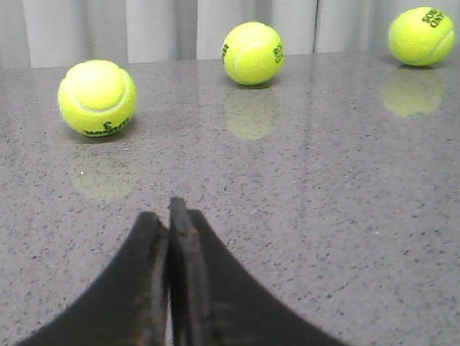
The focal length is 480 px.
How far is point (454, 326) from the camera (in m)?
0.210
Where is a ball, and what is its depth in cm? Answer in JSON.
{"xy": [422, 34], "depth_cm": 53.0}
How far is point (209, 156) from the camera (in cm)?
38.0
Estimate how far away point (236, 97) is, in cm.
50.3
